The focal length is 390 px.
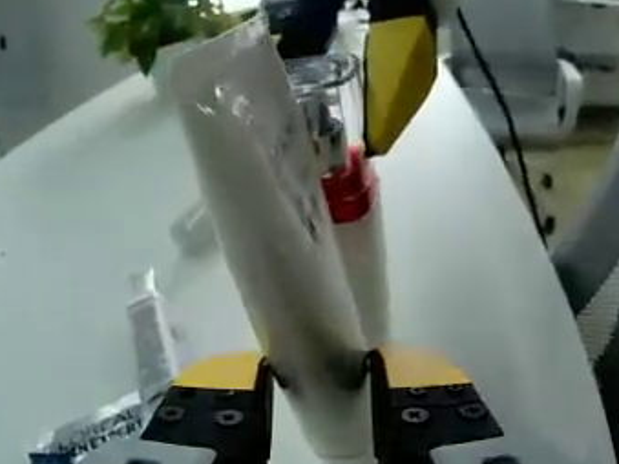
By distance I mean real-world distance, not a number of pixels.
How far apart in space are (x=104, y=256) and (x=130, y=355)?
14.3 cm

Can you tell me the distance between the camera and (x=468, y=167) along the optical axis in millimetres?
359

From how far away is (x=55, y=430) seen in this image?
0.627ft

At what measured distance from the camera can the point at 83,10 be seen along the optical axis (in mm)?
1828

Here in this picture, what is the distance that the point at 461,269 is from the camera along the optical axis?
0.255 meters

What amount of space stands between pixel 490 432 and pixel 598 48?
240.7cm

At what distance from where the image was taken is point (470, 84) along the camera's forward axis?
4.576 ft

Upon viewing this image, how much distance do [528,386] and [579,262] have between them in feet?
0.340

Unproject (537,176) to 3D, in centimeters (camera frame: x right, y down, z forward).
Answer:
(104.2, -22.7, 153.3)

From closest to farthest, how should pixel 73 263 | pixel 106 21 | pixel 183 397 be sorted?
pixel 183 397
pixel 73 263
pixel 106 21

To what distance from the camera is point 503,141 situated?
1.118m

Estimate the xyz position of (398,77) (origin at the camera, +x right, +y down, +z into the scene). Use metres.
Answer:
(0.029, -0.049, 0.115)

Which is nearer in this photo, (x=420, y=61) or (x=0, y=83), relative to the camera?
(x=420, y=61)

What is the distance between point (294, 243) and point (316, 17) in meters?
0.130

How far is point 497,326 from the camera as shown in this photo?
0.693ft

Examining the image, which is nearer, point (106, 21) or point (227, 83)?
point (227, 83)

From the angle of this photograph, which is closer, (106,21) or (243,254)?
(243,254)

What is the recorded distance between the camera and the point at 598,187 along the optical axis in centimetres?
20.7

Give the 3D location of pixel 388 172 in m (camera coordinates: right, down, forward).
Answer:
(0.079, -0.059, 0.379)

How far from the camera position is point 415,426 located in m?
0.070

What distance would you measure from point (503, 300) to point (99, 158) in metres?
0.641

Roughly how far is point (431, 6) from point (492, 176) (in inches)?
10.12

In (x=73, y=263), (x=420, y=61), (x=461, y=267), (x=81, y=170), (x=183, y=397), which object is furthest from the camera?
(x=81, y=170)
